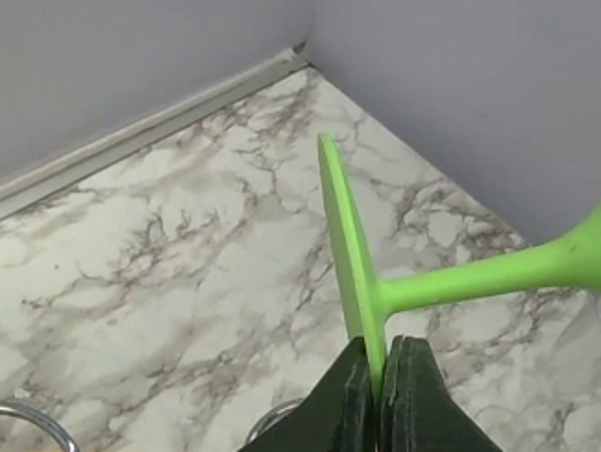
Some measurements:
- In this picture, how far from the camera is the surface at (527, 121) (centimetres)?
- 82.1 centimetres.
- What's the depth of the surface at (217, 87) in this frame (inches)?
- 34.3 inches.
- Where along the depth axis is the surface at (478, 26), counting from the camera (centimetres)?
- 80.9 centimetres.
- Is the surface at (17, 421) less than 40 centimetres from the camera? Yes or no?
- No.
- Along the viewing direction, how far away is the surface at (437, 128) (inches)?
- 35.9 inches.
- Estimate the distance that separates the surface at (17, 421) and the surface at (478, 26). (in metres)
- 0.600 metres.
